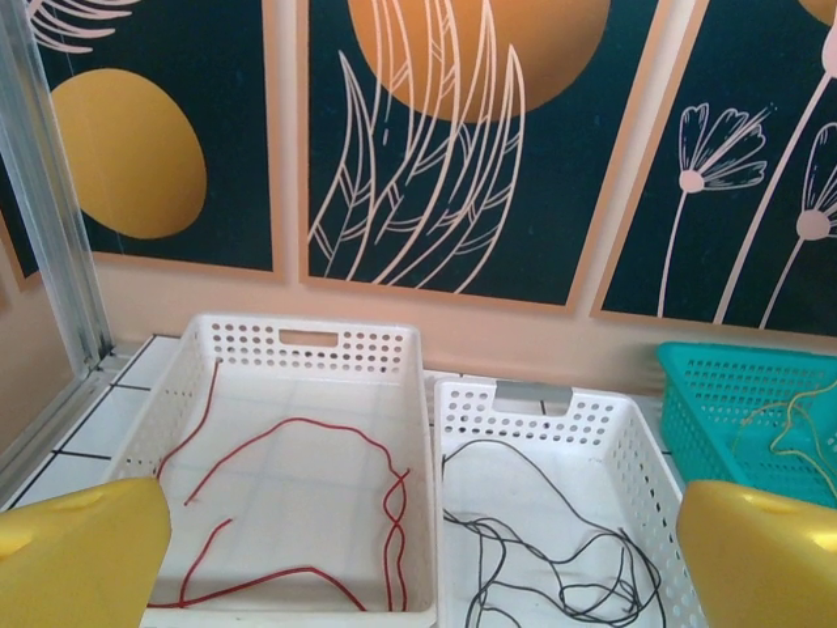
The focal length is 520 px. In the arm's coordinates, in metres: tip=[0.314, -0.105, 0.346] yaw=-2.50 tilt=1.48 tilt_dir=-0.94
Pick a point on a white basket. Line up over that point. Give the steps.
White basket: pixel (301, 493)
Where the gripper would land: below the picture
Offset right in the picture ≈ -0.070 m
Offset up in the picture ≈ 0.266 m
Picture right, in the arm's axes = (cos(yaw), sin(yaw)) = (cos(-2.50), sin(-2.50)) = (-0.801, -0.598)
Picture up, in the arm's axes = (-sin(yaw), cos(yaw)) = (0.598, -0.801)
Move = offset right · picture right + offset up · picture up = -0.070 · (-0.801, -0.598) + 0.266 · (0.598, -0.801) = (0.215, -0.171) m
Goal = tip + move = (0.314, -0.105) + (0.215, -0.171) = (0.529, -0.276) m
Length of the move = √(0.215² + (-0.171)²) = 0.275 m
Lined up before the move (within 0.02 m)? 0.275 ≥ 0.02, so no
